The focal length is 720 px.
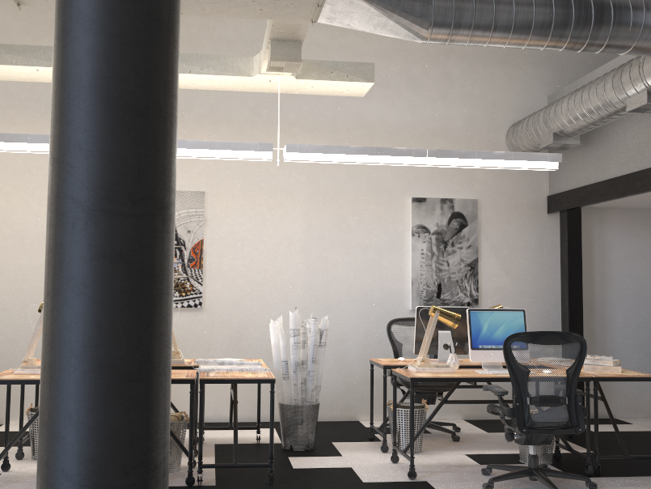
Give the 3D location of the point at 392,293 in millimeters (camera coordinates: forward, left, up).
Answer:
(7571, -703, -513)

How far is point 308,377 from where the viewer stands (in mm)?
6013

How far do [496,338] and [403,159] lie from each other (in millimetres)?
1638

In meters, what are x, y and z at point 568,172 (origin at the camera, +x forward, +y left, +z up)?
(7.51, -2.51, 0.75)

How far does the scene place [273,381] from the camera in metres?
4.98

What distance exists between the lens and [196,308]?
285 inches

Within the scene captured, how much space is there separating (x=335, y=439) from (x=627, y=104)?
374 cm

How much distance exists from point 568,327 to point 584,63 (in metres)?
2.95

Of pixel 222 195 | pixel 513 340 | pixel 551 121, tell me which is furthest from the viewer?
pixel 222 195

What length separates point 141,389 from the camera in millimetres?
2798

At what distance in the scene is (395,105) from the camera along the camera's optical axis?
7.70 metres

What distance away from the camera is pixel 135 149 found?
2.82 metres

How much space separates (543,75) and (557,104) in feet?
4.52

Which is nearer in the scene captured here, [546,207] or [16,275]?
[16,275]

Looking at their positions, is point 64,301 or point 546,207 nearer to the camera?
point 64,301

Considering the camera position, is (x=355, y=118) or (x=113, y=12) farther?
(x=355, y=118)

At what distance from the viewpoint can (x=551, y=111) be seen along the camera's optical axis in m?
6.83

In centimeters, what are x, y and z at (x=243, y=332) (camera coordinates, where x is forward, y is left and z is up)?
(730, 83, -89)

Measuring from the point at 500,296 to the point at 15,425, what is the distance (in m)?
5.08

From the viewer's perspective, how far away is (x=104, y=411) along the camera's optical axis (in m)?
2.72

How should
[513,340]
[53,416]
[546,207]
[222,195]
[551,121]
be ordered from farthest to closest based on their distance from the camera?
[546,207], [222,195], [551,121], [513,340], [53,416]

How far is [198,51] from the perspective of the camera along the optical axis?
7404mm

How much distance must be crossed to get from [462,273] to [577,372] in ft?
9.17
